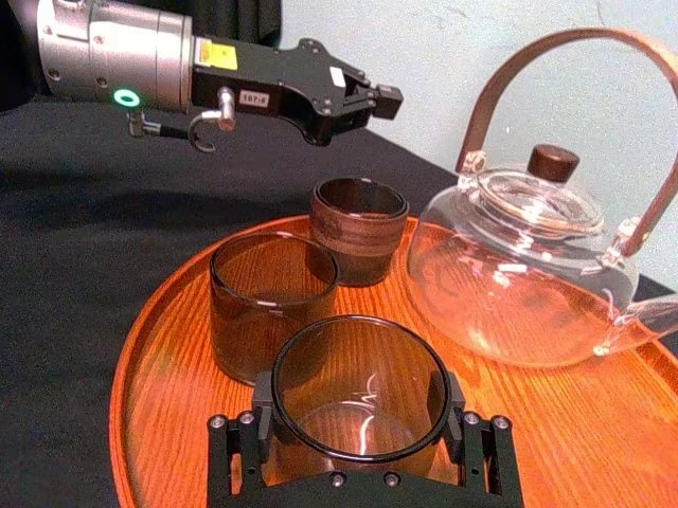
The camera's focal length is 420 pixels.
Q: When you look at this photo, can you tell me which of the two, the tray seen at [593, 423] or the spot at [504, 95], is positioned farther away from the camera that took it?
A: spot at [504, 95]
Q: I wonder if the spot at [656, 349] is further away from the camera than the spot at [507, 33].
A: no
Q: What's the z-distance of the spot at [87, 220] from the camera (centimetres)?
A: 34.8
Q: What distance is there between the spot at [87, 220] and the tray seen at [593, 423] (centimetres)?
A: 39.4
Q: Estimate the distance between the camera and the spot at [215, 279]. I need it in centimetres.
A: 20.7
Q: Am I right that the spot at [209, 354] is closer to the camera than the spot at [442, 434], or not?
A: no
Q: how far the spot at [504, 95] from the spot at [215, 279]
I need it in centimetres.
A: 43.9
